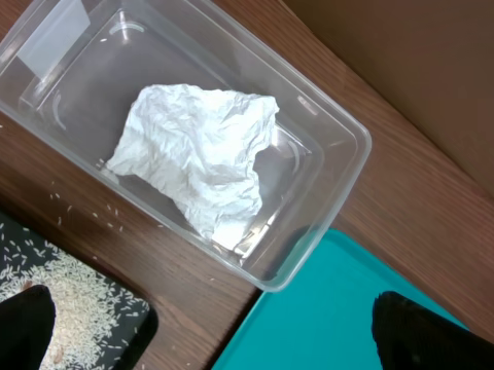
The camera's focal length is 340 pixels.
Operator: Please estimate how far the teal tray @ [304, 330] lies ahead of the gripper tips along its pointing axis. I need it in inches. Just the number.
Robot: 8.7
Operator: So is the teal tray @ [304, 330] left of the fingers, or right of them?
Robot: right
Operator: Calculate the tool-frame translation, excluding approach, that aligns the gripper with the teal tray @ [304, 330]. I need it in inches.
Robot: right 4.3 and down 10.7
